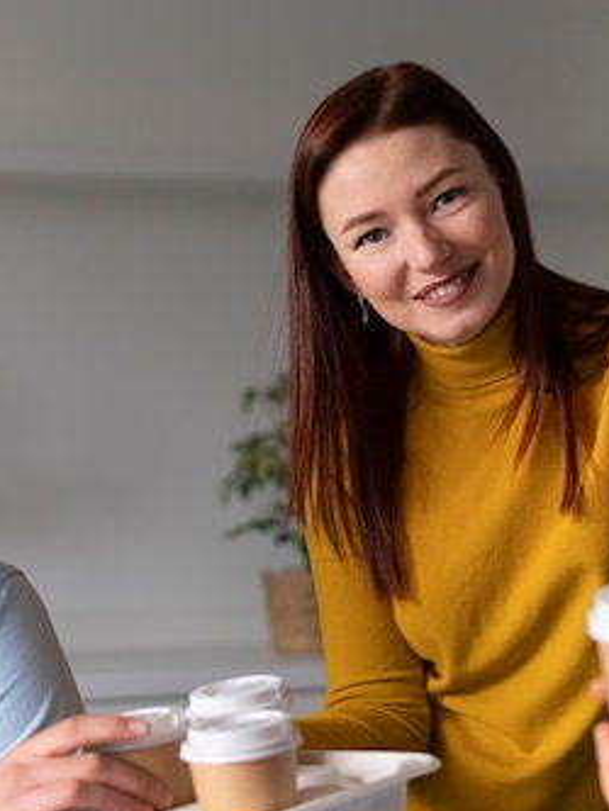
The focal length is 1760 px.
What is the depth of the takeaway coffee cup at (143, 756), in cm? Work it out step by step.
Edges: (174, 706), (174, 806)
Real size ≈ 7.5 cm
Apparent size = 806 - 706 = 100 px
Distance from the camera = focal length · real size / apparent size = 1760 · 7.5 / 100 = 132.0 cm
